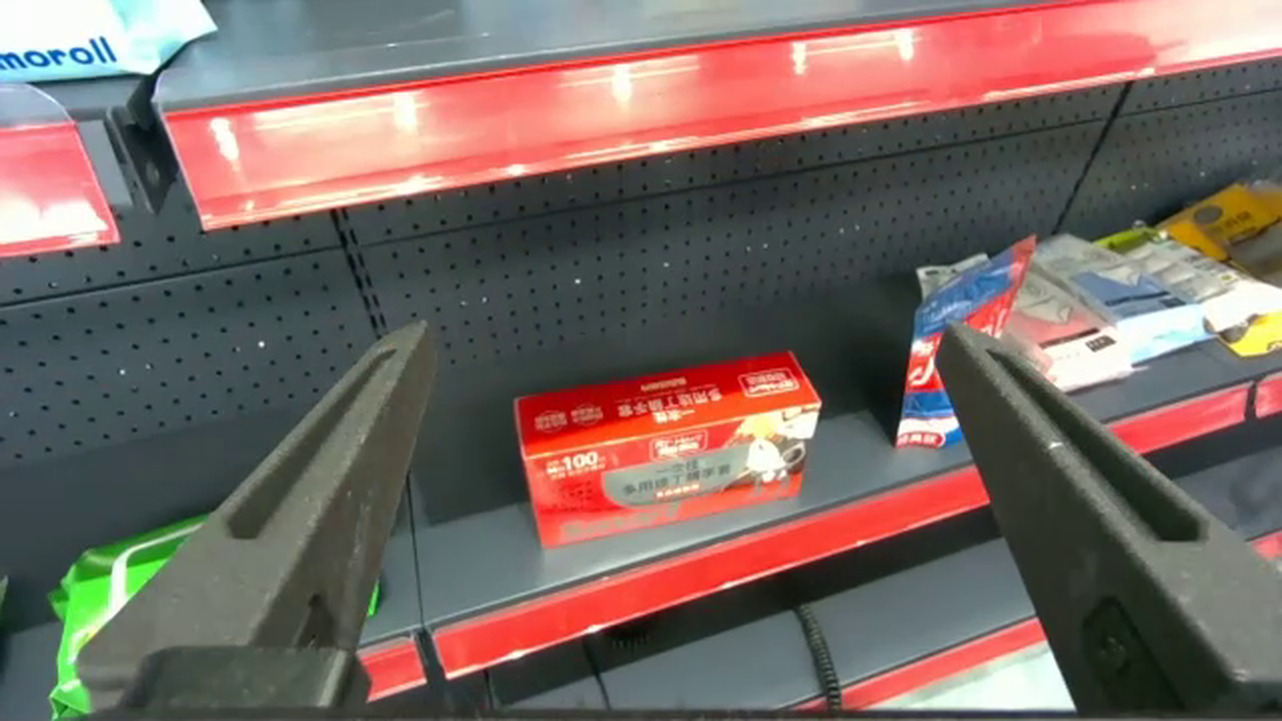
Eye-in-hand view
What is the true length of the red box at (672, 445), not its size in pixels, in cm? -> 23.7cm.
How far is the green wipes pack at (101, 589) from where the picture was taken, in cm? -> 50.1cm.
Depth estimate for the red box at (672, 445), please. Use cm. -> Roughly 51.6cm.
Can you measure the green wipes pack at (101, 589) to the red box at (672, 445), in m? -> Estimated: 0.450m.
